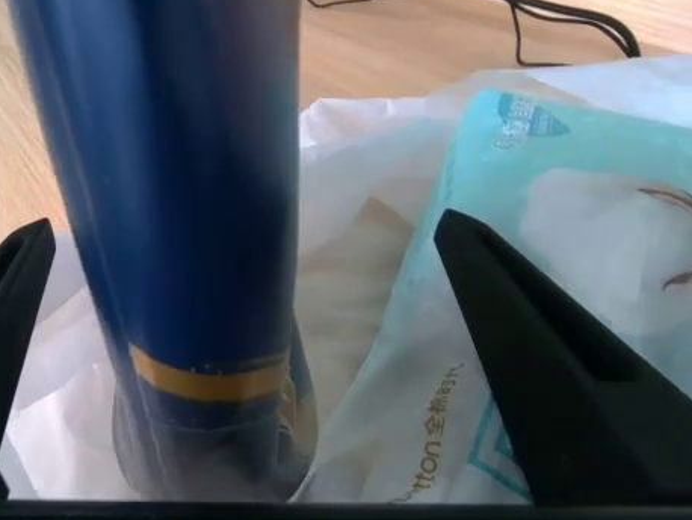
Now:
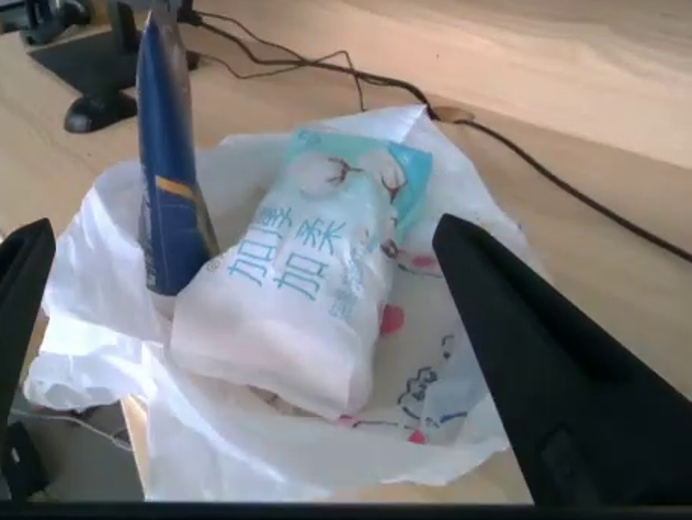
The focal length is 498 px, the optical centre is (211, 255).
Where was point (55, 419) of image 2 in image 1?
hidden
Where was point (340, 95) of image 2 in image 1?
[478, 38]
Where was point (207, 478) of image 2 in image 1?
out of view
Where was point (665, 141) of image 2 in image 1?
out of view
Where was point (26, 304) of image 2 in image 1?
on the gripper
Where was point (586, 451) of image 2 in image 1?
on the gripper
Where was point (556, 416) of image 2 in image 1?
on the gripper
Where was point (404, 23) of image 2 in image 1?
out of view
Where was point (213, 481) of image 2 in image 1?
out of view
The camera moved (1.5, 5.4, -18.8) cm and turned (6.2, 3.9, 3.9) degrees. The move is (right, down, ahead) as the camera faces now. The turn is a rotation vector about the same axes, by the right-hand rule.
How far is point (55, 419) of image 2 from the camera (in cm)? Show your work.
Same point in image 1: hidden, so can't triangulate
Estimated depth ≈ 135.4 cm
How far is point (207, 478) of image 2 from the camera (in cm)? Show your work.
Same point in image 1: out of view, so can't triangulate
Estimated depth ≈ 21.4 cm
